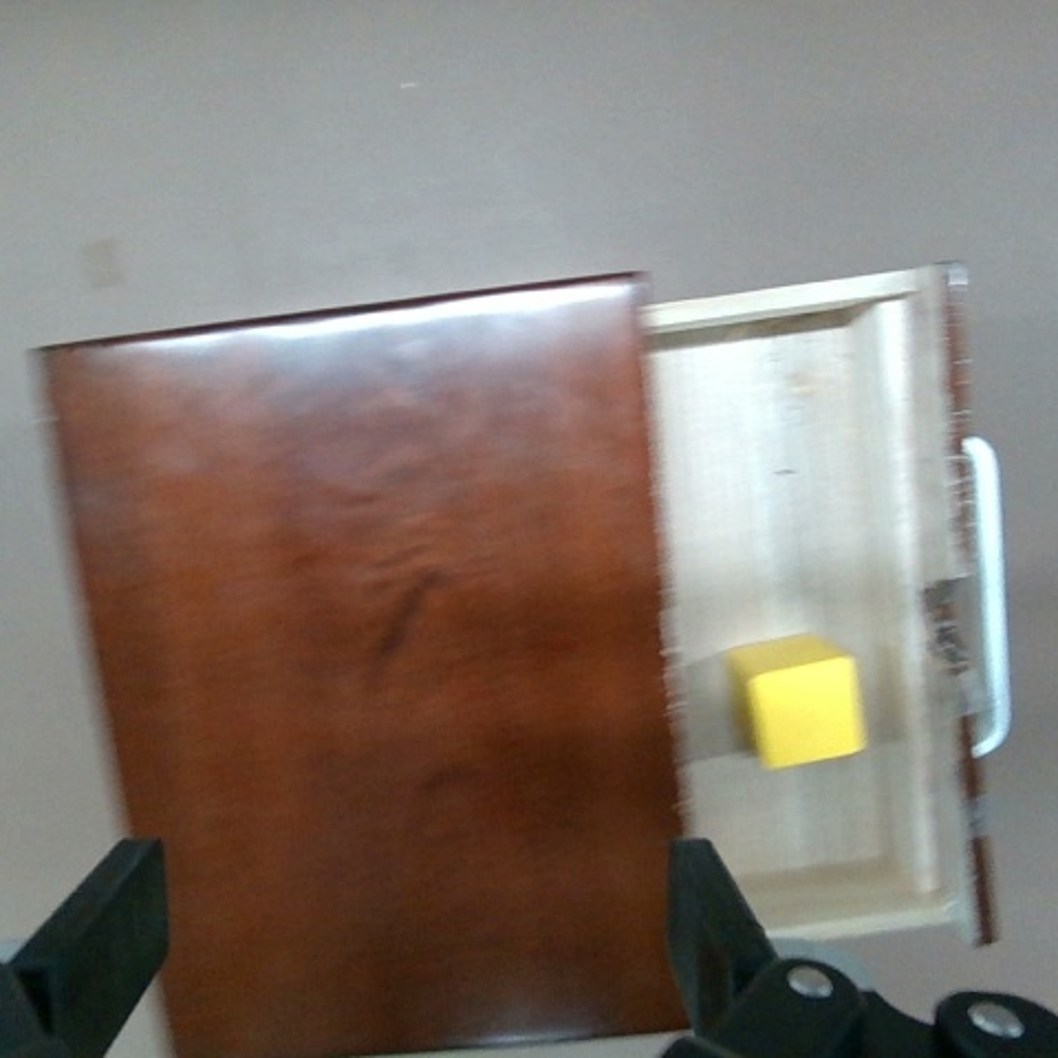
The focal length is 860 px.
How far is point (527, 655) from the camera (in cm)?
37.0
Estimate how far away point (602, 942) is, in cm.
39.0
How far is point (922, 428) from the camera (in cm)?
39.2
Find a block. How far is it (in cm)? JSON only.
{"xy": [796, 697], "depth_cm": 41.6}
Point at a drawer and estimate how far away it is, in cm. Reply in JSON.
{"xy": [796, 441], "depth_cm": 44.7}
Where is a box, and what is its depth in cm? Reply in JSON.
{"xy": [380, 664], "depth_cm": 37.3}
